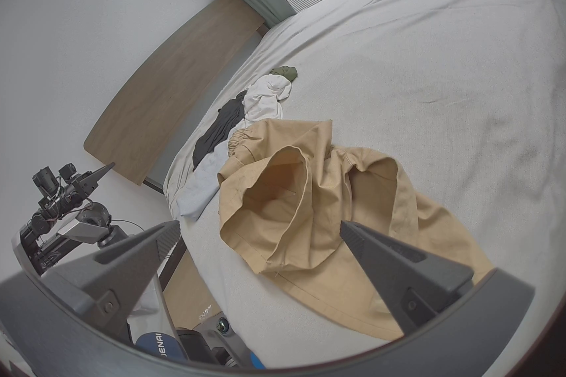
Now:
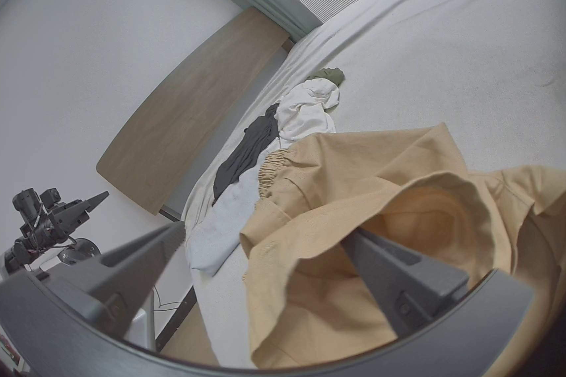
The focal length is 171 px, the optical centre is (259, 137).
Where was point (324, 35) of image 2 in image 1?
[293, 29]
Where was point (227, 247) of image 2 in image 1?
[207, 196]
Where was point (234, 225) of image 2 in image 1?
[212, 181]
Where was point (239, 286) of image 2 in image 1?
[216, 221]
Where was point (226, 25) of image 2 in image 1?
[205, 9]
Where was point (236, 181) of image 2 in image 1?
[212, 151]
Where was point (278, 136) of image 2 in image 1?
[243, 118]
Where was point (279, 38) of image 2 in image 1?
[255, 23]
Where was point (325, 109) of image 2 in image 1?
[278, 100]
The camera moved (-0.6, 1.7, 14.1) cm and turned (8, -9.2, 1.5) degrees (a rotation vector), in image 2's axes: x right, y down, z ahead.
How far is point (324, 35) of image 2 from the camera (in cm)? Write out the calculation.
Match in image 1: (293, 29)
Lens distortion: too large to triangulate
Estimated depth ≈ 75.1 cm
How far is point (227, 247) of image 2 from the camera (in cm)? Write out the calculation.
Match in image 1: (207, 196)
Lens distortion: too large to triangulate
Estimated depth ≈ 29.3 cm
